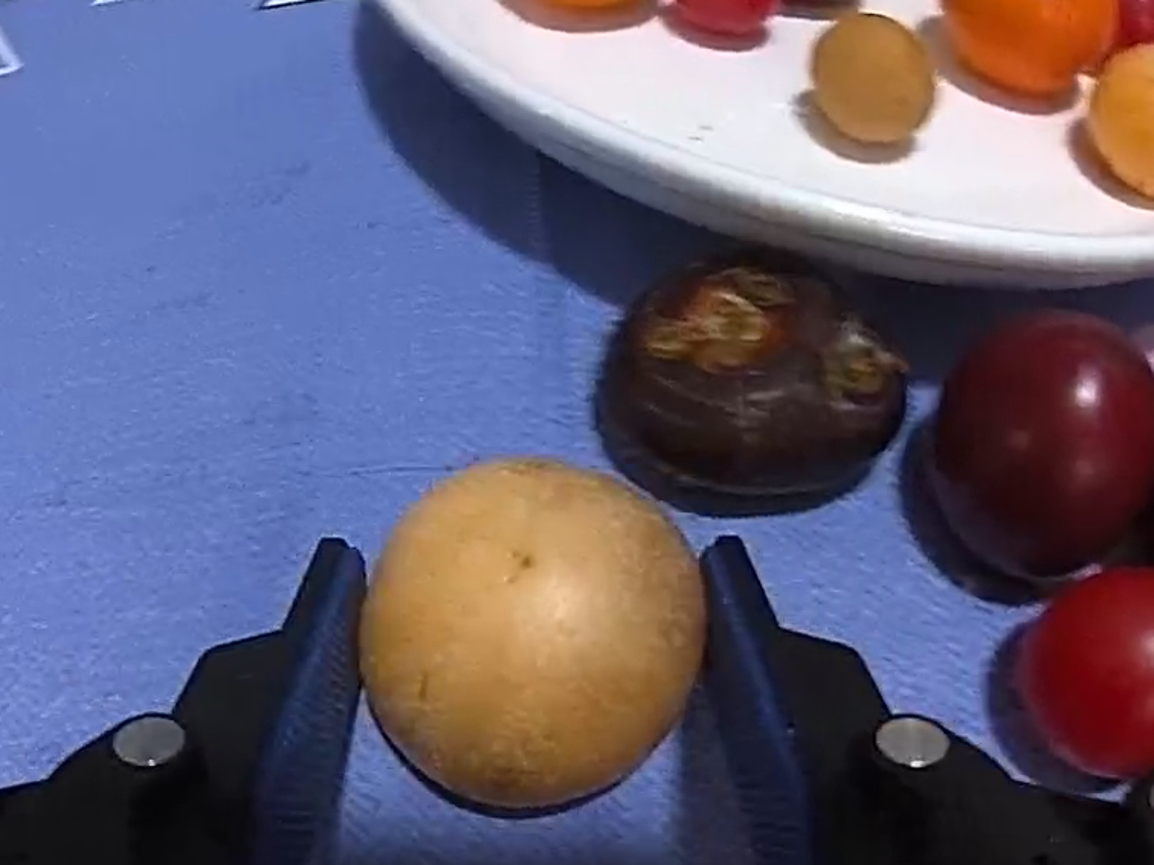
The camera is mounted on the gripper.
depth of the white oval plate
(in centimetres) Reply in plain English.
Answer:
From where the picture was taken, the white oval plate is about 19.8 cm away.
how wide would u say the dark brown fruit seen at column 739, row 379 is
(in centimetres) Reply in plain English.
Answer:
The breadth of the dark brown fruit seen at column 739, row 379 is about 4.4 cm.
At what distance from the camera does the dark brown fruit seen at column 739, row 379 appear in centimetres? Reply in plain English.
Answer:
The distance from the camera to the dark brown fruit seen at column 739, row 379 is 13.4 cm.
